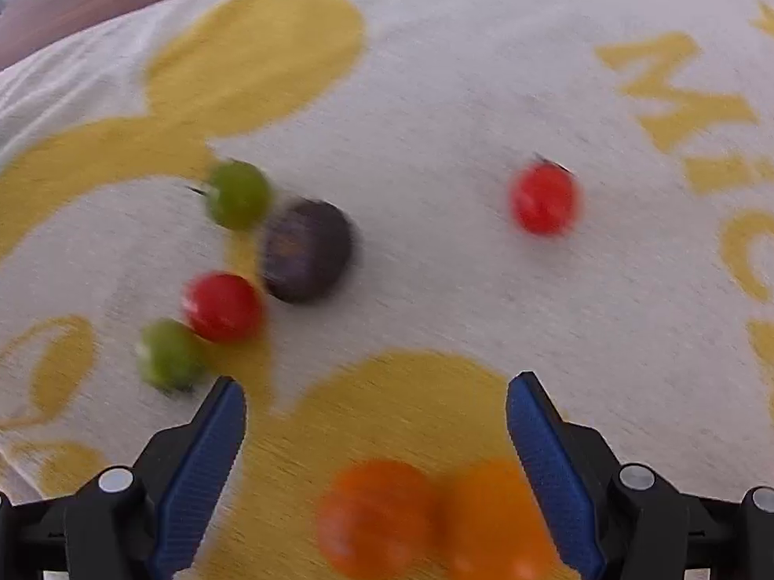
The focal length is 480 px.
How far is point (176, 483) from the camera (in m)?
0.075
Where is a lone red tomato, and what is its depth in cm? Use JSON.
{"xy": [544, 198], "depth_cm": 16.7}
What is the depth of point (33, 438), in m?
0.171
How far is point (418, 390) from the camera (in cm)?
16.3
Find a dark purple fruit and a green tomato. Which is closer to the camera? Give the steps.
Dark purple fruit: at (305, 249), depth ~ 17.0 cm
Green tomato: at (238, 195), depth ~ 19.3 cm
Depths: 17.0 < 19.3
Answer: dark purple fruit
